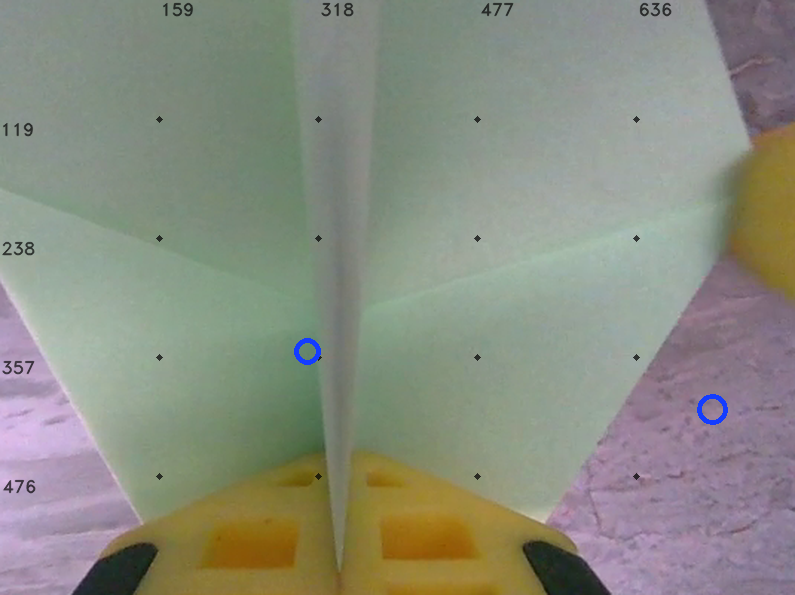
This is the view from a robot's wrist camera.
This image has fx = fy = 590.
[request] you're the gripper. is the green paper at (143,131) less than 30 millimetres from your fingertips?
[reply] nope
